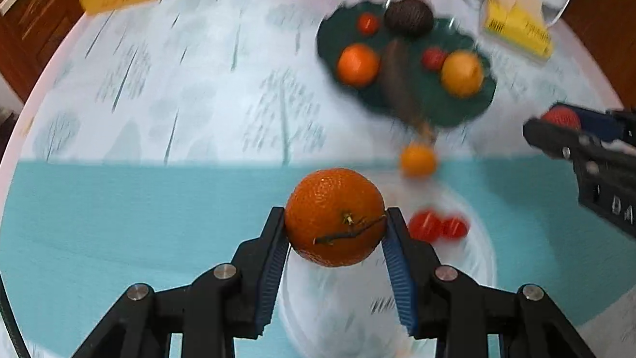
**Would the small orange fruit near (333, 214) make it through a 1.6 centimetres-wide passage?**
No.

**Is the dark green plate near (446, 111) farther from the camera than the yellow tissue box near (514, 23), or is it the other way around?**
The yellow tissue box.

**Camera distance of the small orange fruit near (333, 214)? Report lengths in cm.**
10.1 centimetres.

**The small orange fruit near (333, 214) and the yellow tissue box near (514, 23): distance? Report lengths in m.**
0.471 metres.

